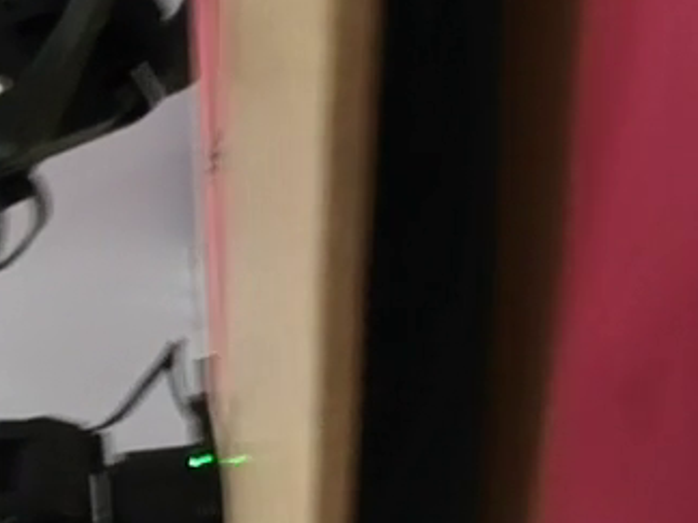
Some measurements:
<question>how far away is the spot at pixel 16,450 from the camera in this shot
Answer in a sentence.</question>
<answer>The spot at pixel 16,450 lies at roughly 638 millimeters from the camera.</answer>
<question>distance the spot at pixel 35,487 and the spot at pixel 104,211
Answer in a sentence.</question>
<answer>The real-world distance between the spot at pixel 35,487 and the spot at pixel 104,211 is approximately 249 millimeters.</answer>
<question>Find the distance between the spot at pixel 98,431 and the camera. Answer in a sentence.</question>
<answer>The spot at pixel 98,431 lies at roughly 675 millimeters from the camera.</answer>
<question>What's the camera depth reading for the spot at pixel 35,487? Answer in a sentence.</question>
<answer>Looking through the camera, the spot at pixel 35,487 is about 625 millimeters away.</answer>
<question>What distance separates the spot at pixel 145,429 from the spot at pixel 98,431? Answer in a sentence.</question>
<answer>The vector from the spot at pixel 145,429 to the spot at pixel 98,431 has a length of 295 millimeters.</answer>
